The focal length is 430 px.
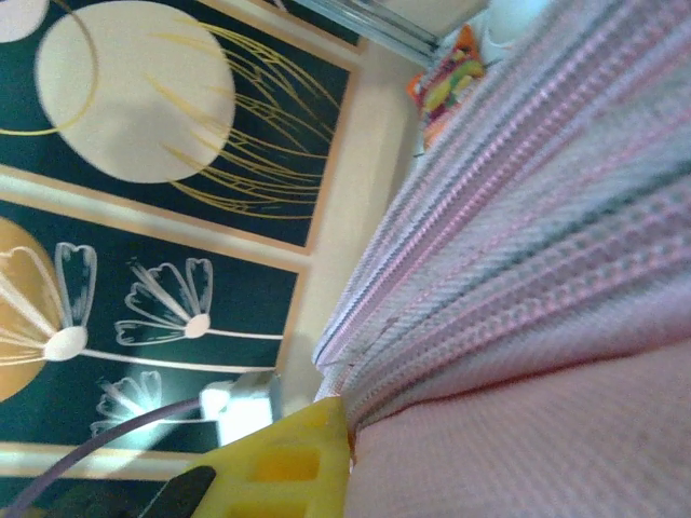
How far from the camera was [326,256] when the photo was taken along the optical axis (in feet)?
2.329

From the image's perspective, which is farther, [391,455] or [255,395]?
[255,395]

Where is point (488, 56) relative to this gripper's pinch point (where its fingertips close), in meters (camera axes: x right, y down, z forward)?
(0.185, -0.305, 0.460)

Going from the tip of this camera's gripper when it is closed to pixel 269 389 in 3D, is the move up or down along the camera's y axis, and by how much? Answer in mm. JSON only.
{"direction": "down", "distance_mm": 39}

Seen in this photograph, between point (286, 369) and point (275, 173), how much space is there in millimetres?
317

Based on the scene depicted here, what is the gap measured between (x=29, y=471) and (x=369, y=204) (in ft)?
2.018

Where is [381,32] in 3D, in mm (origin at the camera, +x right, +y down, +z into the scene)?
(62, -390, 716)

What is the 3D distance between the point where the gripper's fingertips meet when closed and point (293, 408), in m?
0.649

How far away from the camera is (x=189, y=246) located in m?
0.628

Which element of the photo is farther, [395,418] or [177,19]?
[177,19]

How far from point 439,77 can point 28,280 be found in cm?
61.3

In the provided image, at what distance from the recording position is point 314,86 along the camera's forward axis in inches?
27.26

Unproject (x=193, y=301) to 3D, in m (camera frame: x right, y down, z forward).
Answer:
(-0.226, 0.057, 0.634)

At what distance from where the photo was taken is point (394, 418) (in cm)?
7.4

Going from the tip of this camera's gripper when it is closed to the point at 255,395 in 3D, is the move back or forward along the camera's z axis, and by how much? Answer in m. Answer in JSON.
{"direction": "forward", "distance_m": 0.146}

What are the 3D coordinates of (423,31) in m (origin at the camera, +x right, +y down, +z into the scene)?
(0.136, -0.402, 0.734)

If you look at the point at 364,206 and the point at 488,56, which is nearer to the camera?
the point at 488,56

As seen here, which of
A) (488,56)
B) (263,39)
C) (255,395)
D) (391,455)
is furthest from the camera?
(263,39)

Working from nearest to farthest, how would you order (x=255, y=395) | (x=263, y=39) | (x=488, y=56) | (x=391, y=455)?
(x=391, y=455) → (x=255, y=395) → (x=488, y=56) → (x=263, y=39)

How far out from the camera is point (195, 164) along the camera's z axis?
62.6 cm

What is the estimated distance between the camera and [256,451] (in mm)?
69

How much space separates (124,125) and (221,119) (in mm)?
133

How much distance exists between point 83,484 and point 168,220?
1.260 feet

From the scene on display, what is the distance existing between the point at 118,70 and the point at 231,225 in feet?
0.846

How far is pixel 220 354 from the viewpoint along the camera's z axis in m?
0.655

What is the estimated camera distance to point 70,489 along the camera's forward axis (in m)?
0.564

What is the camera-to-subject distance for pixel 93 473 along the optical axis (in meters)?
0.589
